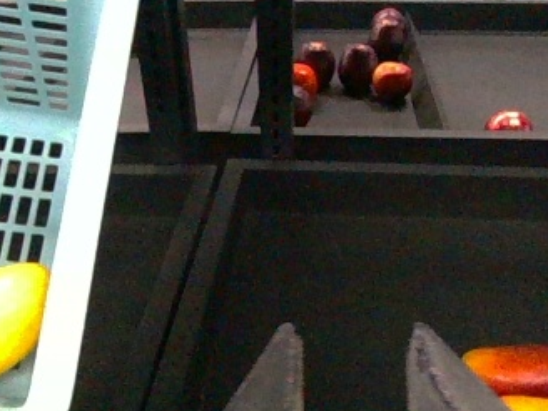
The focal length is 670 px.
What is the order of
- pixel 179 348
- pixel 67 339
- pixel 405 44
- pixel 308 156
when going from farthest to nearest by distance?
pixel 405 44 > pixel 308 156 > pixel 179 348 > pixel 67 339

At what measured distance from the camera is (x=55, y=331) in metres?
0.290

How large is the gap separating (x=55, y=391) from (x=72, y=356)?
1.6 cm

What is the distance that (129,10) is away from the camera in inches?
13.43

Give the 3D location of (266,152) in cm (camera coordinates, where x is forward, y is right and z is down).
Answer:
(89.0, -1.0, -7.1)

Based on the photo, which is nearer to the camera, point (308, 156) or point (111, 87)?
point (111, 87)

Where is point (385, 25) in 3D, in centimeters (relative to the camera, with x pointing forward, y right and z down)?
(128.8, 21.7, -35.1)

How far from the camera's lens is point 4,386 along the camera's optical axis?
16.03 inches

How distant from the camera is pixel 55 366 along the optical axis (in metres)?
0.286

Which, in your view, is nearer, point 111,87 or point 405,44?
point 111,87

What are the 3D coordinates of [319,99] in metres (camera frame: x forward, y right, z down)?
(1.163, 0.081, -0.186)

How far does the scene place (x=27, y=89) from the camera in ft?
1.604

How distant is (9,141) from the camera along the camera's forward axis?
0.504 m

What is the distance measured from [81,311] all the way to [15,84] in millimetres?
243

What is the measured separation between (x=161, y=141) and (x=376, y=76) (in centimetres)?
44.5

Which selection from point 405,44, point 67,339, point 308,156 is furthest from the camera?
point 405,44

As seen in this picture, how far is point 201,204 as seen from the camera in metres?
0.799

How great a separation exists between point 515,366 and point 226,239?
33.0cm

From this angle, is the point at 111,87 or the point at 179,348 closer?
the point at 111,87

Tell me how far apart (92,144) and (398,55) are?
104.7 cm

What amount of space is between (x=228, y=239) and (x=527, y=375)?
1.134ft

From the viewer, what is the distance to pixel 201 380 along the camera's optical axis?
24.48 inches

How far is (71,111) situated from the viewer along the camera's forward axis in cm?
49.7
